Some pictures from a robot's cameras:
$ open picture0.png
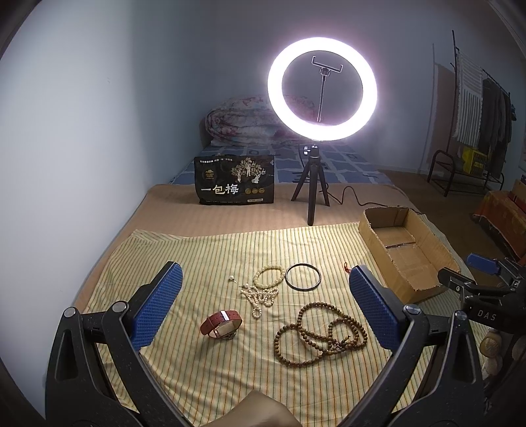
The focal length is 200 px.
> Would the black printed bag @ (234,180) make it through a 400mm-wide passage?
yes
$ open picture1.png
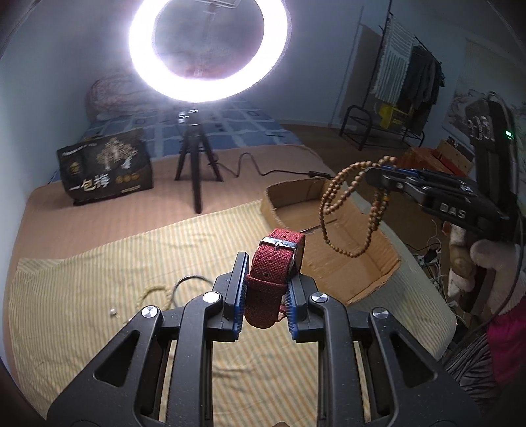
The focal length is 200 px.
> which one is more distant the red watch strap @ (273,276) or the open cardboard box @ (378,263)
open cardboard box
